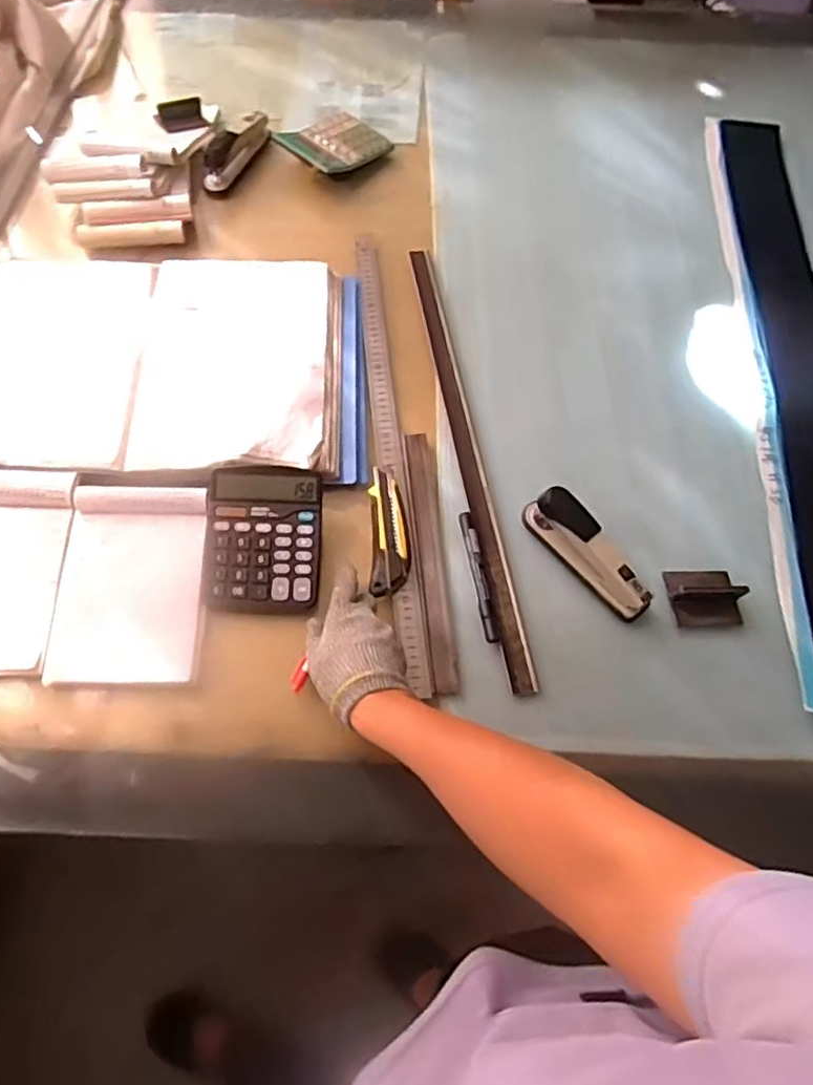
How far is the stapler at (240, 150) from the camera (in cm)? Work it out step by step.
Edge pixels: (265, 115), (203, 190)
Real span ≈ 13.8 cm
Span in the image = √((265 - 203)² + (190 - 115)²) = 97 px
Focal length ≈ 660 px
Distance = focal length × real span / span in the image = 660 × 13.8 / 97 = 93.9 cm
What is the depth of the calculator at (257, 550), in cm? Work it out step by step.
Edge pixels: (263, 467), (263, 614)
Real span ≈ 15.0 cm
Span in the image = 614 - 467 = 147 px
Distance = focal length × real span / span in the image = 660 × 15.0 / 147 = 67.3 cm
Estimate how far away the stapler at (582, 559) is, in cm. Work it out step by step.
Edge pixels: (536, 498), (648, 610)
Real span ≈ 16.1 cm
Span in the image = √((648 - 536)² + (610 - 498)²) = 158 px
Distance = focal length × real span / span in the image = 660 × 16.1 / 158 = 67.3 cm
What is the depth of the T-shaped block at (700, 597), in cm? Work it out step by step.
Edge pixels: (665, 591), (749, 591)
Real span ≈ 8.6 cm
Span in the image = 749 - 665 = 84 px
Distance = focal length × real span / span in the image = 660 × 8.6 / 84 = 67.6 cm
